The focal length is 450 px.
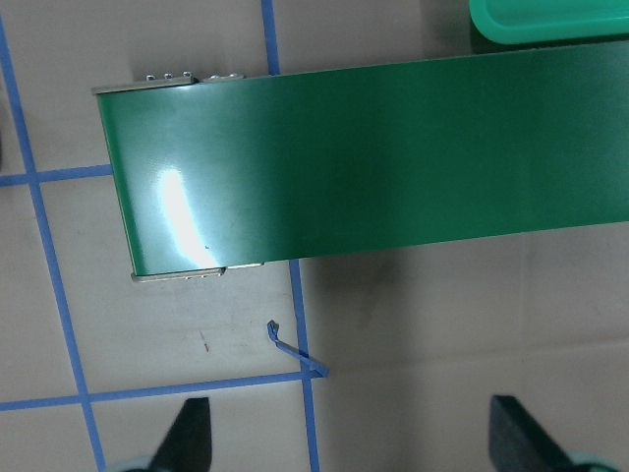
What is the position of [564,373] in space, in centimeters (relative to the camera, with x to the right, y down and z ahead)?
(27.7, 15.5, 51.1)

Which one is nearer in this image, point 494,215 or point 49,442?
point 494,215

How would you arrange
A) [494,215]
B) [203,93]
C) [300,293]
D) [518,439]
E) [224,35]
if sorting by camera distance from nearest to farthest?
[518,439], [203,93], [494,215], [224,35], [300,293]

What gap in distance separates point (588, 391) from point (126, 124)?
21.87 inches

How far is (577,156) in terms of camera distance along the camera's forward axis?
38.0 cm

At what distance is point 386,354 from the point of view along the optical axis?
0.495 meters

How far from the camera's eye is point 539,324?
0.496 metres

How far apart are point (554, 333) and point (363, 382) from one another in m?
0.217

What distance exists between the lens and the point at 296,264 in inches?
18.36

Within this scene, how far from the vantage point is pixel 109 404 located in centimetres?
49.3

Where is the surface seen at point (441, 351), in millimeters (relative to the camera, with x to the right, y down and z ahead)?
(135, 127, 497)

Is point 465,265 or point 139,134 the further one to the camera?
point 465,265

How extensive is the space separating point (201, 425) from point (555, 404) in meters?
0.513

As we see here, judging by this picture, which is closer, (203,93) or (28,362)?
(203,93)

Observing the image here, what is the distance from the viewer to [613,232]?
47.6 cm

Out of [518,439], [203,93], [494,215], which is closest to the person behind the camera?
[518,439]

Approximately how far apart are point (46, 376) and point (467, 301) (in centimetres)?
45.5

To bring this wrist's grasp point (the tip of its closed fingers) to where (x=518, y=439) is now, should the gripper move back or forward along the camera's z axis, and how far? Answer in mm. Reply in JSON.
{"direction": "back", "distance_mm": 36}

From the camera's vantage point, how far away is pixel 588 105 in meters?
0.371

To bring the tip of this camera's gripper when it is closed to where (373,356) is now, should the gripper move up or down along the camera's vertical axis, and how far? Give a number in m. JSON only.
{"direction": "down", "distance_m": 0.073}

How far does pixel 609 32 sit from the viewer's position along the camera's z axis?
15.72 inches

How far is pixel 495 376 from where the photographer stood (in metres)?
0.508

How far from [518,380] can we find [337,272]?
0.796ft

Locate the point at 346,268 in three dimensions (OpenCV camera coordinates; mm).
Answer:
(29, 34, 470)

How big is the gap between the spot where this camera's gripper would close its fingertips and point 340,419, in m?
0.381

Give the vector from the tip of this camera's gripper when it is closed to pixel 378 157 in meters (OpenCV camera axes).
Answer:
(0.038, -0.122, 0.213)

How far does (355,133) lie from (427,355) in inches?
10.45
